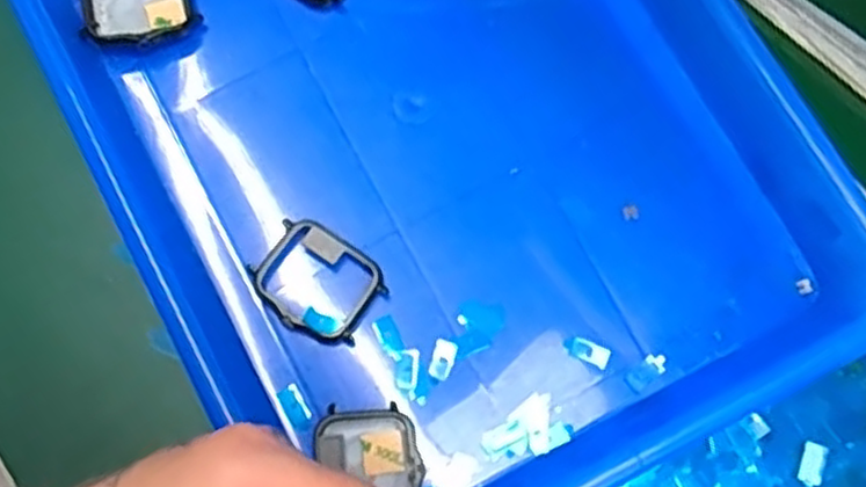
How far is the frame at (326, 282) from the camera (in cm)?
31.8
